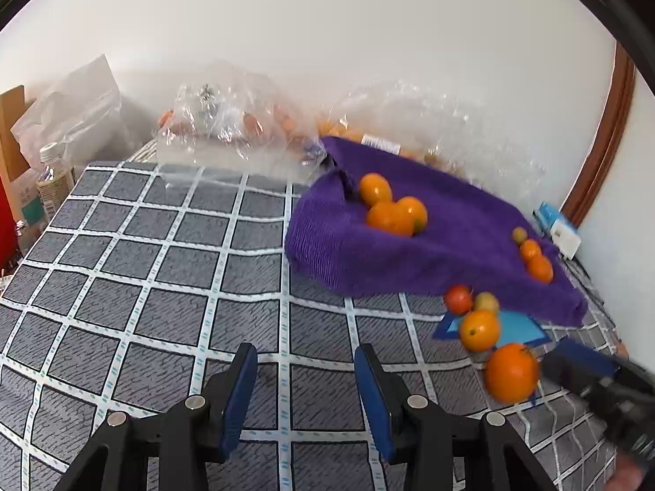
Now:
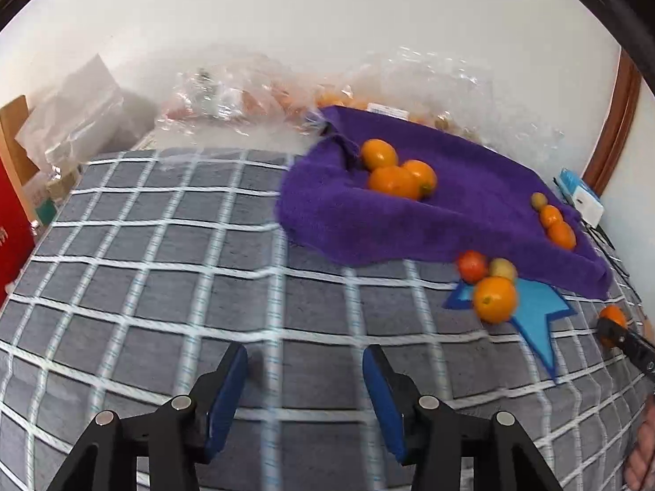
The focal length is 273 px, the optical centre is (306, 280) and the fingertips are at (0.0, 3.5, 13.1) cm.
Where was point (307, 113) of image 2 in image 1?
[308, 141]
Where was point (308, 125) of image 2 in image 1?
[309, 155]
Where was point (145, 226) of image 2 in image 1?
[145, 242]
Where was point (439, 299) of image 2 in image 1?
[429, 331]
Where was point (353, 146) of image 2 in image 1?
[352, 180]
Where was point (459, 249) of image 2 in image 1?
[448, 283]
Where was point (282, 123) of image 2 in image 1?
[283, 149]
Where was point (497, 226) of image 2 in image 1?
[481, 261]
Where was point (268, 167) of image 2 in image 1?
[269, 194]
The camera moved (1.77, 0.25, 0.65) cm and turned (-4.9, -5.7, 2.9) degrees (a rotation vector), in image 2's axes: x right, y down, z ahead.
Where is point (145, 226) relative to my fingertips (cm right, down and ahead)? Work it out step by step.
In image 1: (145, 242)
Lens distortion: too large to triangulate
Depth by eye: about 16.8 cm
Right of the camera: about -11.5 cm
Down from the camera: about -3.9 cm
From the fingertips = (right, down, depth) - fingertips = (-11.5, -3.9, 16.8) - (0.0, 3.5, 13.1) = (-11.5, -7.4, 3.7) cm
Between the fingers? no
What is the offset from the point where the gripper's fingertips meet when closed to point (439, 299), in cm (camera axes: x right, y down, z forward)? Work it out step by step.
In image 1: (429, 331)
Lens distortion: small
Corrected for the turn = (429, 331) rotated by (4.9, 5.7, -2.9) degrees = (464, 302)
Disparity in x = 464 - 439 = 25 px
Pixels from centre = 464 - 306 = 158 px
Depth = (focal length * move right - pixels from centre * move ahead) / disparity = (273 * 1.77 - 158 * 0.65) / 25 = (483.21 - 102.7) / 25 = 380.51 / 25 = 15.2 cm
Right of the camera: about 8.1 cm
Down from the camera: about 1.2 cm
From the fingertips = (right, down, depth) - fingertips = (8.1, 1.2, 15.2) - (0.0, 3.5, 13.1) = (8.1, -2.3, 2.1) cm
Between the fingers? no
